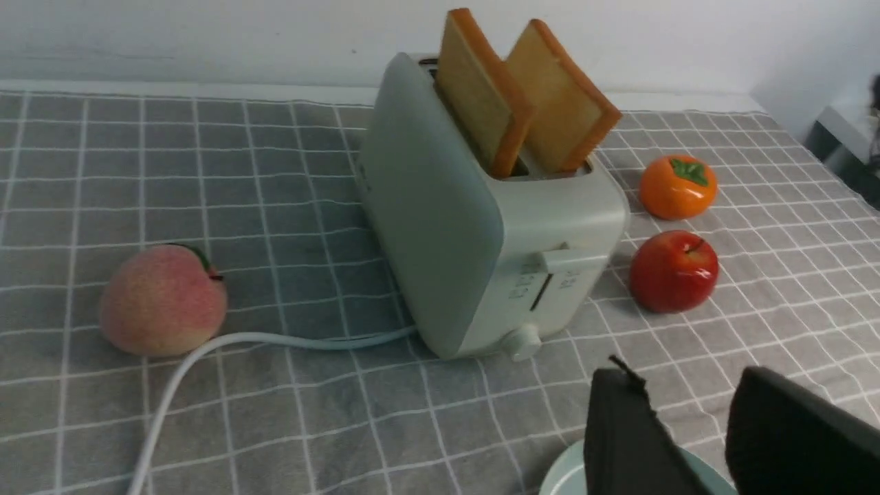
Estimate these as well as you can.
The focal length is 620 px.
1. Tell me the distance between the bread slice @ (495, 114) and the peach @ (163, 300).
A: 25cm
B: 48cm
A
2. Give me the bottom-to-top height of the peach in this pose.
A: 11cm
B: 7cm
B
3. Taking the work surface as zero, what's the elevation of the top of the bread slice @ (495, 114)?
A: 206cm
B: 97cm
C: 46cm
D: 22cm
D
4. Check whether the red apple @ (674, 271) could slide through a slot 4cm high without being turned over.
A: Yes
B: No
B
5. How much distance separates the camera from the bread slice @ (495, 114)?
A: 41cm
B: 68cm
A
